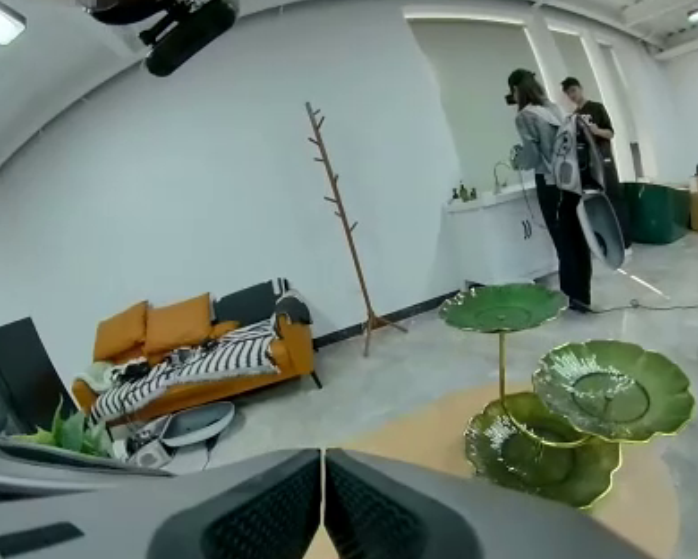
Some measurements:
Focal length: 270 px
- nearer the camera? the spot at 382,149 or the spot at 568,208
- The spot at 568,208.
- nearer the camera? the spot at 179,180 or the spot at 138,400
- The spot at 138,400.
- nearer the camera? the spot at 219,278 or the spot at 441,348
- The spot at 441,348.
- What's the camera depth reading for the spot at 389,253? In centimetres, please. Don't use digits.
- Two hundred sixteen centimetres.
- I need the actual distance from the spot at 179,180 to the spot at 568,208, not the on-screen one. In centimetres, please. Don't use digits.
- Two hundred sixty-six centimetres.
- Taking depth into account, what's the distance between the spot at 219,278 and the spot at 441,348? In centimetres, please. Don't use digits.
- One hundred sixty-nine centimetres.
